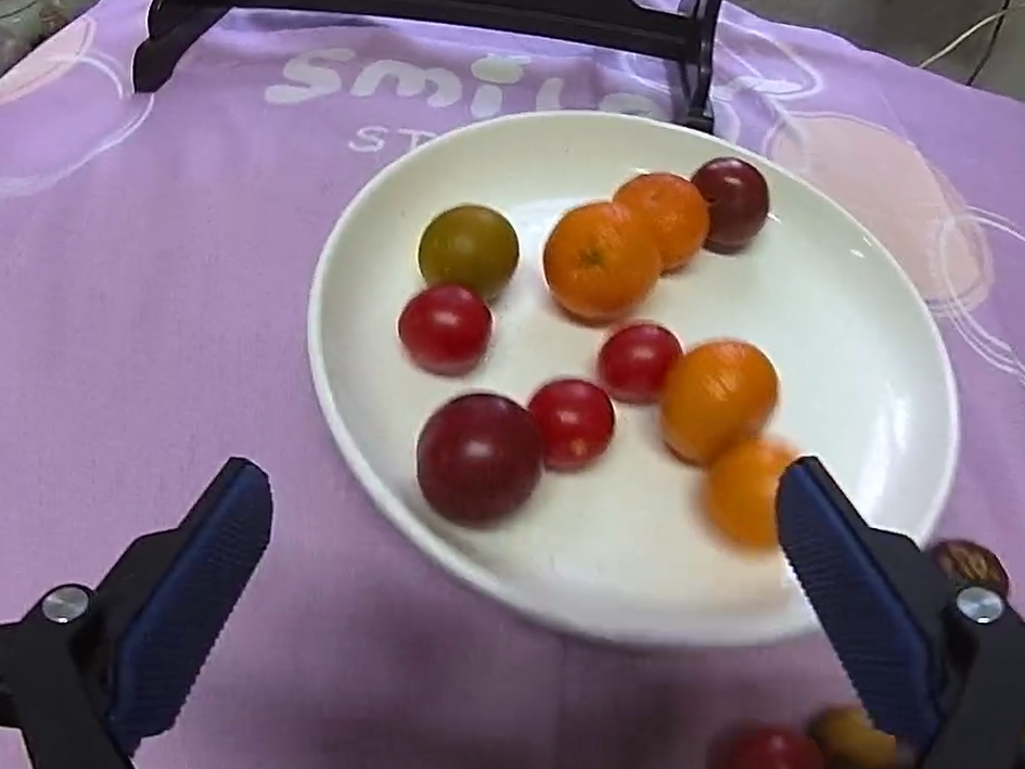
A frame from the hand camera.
Query: Grasp planning: width of the red tomato at (x=444, y=323) in centimeters? Roughly is fine.
Result: 3 cm.
Query: Measure the width of the orange tomato at (x=600, y=255) from the image. I need it in centimeters. Roughly is fine.
Result: 4 cm.
Query: Let me know the depth of the white plate at (x=613, y=554). I need it in centimeters. Roughly is fine.
Result: 20 cm.
Query: I'm wondering whether the dark fruit at (x=479, y=446) is less wide than 5 cm.
Result: Yep.
